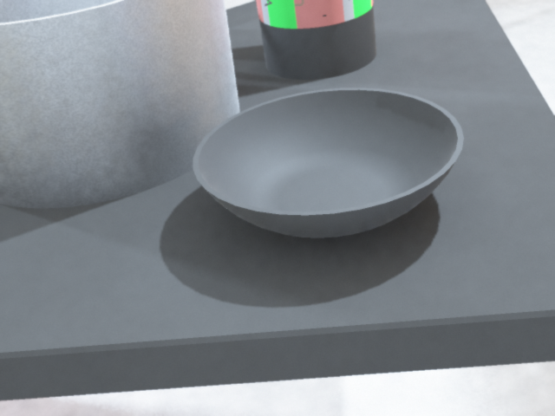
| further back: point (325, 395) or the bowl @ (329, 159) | point (325, 395) |
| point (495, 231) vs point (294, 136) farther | point (294, 136) |
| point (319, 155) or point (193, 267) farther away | point (319, 155) |
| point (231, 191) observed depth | 44.4 centimeters |
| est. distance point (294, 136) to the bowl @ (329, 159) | 2.6 centimeters |
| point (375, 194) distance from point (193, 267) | 10.8 centimeters |
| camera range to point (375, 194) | 44.6 centimeters |
